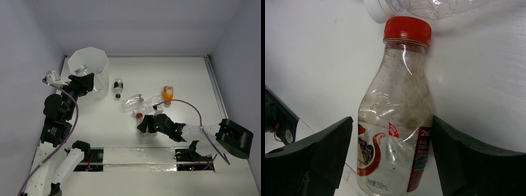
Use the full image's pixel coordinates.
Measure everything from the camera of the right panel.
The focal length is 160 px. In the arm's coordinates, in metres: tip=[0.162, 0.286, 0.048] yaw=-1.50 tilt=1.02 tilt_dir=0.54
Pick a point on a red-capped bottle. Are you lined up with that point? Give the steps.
Red-capped bottle: pixel (395, 122)
Where the gripper would land if it went straight down: (390, 120)
Error right in the image ≈ 0.026 m
Error up in the image ≈ 0.003 m
Image right, in the arm's axes = (cos(yaw), sin(yaw)) = (cos(-1.50), sin(-1.50)) = (0.071, -0.997)
Image up, in the arm's axes = (-sin(yaw), cos(yaw)) = (0.997, 0.071)
Move = error right * image right + error up * image up = 0.026 * (0.071, -0.997) + 0.003 * (0.997, 0.071) = (0.005, -0.026) m
New position = tip + move = (0.162, 0.286) + (0.005, -0.026) = (0.167, 0.260) m
Distance to move = sqrt(0.005^2 + (-0.026)^2) = 0.026 m
Lined up (within 0.02 m)? 0.026 >= 0.02, so no
